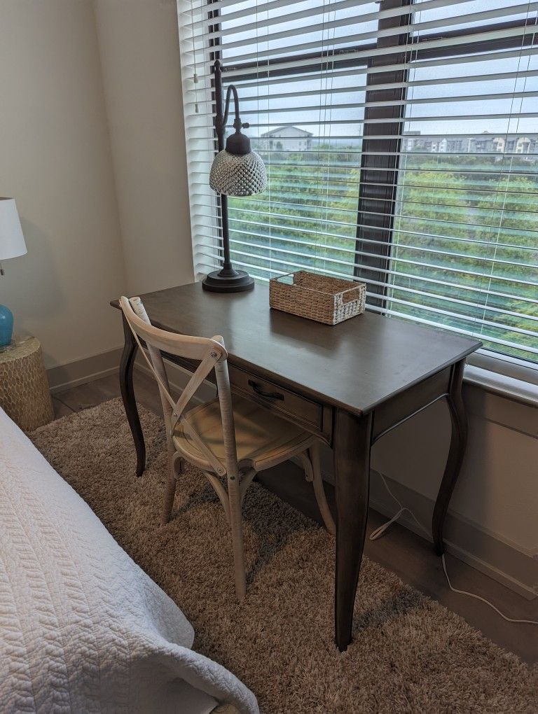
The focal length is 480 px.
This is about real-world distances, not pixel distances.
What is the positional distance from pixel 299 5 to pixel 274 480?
1771mm

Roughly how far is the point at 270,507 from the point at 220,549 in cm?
27

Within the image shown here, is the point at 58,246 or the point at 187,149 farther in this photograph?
the point at 58,246

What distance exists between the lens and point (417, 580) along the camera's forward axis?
5.07 feet

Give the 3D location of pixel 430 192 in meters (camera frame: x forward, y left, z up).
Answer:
(1.51, -0.50, 0.51)

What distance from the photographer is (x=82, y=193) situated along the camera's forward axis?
105 inches

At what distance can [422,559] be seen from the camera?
5.33ft

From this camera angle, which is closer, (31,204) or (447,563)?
(447,563)

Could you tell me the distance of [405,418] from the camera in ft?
4.06

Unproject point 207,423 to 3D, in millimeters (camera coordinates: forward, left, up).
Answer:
(1576, 200, -216)

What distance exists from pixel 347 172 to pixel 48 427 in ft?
5.94

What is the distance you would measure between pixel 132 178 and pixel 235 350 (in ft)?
5.61

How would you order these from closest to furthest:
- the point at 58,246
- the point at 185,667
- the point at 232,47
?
the point at 185,667 → the point at 232,47 → the point at 58,246

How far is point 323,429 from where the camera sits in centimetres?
116

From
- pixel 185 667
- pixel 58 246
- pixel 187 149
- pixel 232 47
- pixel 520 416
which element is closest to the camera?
pixel 185 667

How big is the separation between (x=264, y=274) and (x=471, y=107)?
3.47ft

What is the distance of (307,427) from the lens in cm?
120

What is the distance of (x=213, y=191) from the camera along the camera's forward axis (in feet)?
7.43

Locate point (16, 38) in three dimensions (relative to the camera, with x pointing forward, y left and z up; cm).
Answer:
(224, 117, 147)

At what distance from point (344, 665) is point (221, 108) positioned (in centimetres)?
178

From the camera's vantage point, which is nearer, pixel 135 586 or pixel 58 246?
pixel 135 586

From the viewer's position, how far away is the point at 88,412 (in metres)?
2.49

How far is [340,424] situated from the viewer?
110 centimetres
